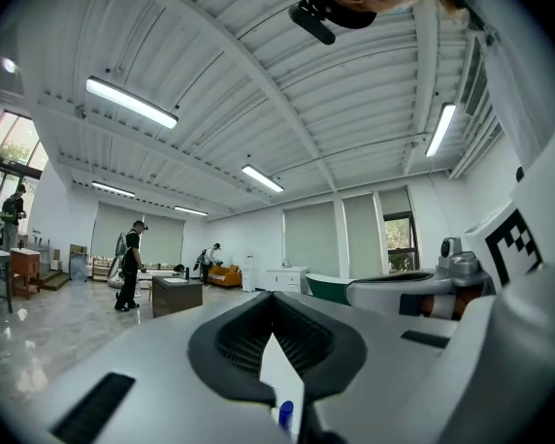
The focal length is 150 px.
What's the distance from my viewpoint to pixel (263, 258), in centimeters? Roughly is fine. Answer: about 439 centimeters
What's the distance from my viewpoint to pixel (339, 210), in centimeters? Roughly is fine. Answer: about 362 centimeters
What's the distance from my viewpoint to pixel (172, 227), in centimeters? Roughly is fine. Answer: about 465 centimeters
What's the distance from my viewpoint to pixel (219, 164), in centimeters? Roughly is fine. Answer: about 262 centimeters
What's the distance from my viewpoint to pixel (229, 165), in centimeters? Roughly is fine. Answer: about 269 centimeters
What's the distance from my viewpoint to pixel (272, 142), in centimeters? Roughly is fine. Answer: about 216 centimeters
